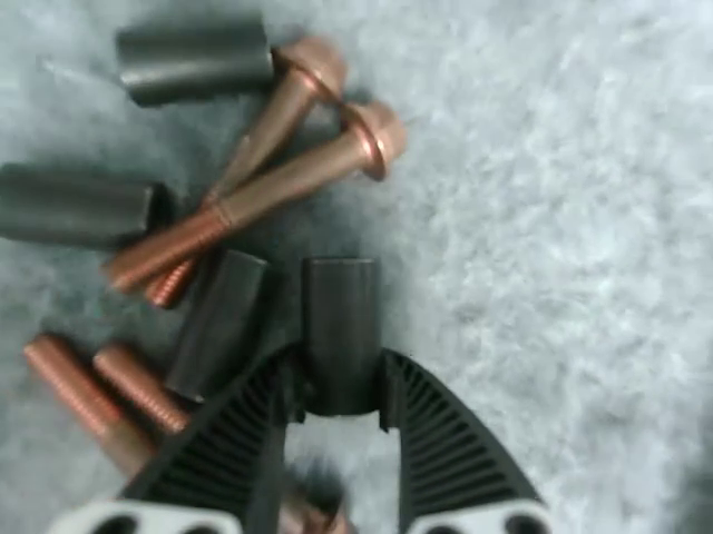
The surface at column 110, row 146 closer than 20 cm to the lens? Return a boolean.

true

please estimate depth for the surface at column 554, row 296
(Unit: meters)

0.134 m

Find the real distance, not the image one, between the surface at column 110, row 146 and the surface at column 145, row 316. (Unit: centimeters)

4.2 cm

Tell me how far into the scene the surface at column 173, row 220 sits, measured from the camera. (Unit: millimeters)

121 mm

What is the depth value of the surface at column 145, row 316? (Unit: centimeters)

12.0 cm

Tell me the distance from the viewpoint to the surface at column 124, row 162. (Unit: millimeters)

121 mm

